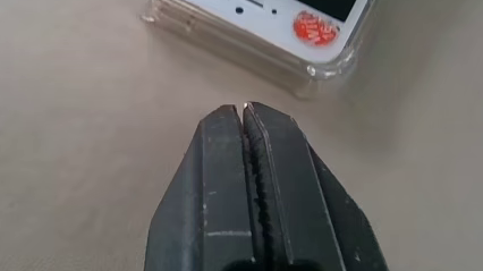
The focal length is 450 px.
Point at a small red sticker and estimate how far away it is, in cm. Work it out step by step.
Location: (314, 30)
Edges: (295, 21), (333, 40)
Apparent span = sqrt((333 - 295)**2 + (40 - 21)**2) = 42 px
Physical span ~ 1.1 cm
Depth = focal length * physical span / apparent span = 450 * 1.1 / 42 = 11.8 cm
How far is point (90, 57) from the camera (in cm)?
11.7
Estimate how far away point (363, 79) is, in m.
0.12
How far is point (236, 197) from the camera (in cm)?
6.4
